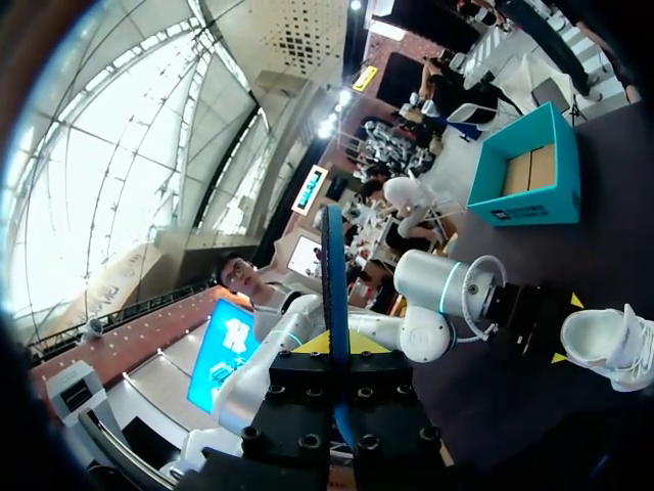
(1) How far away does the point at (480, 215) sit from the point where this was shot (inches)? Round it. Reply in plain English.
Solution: From the lens, the point at (480, 215) is about 23 in away.
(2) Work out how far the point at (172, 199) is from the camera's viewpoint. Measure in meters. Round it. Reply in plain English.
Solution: Seen from the camera, the point at (172, 199) lies at a depth of 3.74 m.
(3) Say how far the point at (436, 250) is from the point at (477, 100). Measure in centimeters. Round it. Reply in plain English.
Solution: The point at (477, 100) lies at a distance from the point at (436, 250) of about 152 cm.
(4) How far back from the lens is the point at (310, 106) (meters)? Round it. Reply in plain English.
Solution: Measured from the camera, the point at (310, 106) is 5.46 m away.
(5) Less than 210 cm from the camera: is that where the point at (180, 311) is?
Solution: nope
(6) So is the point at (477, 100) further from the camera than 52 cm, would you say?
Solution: yep
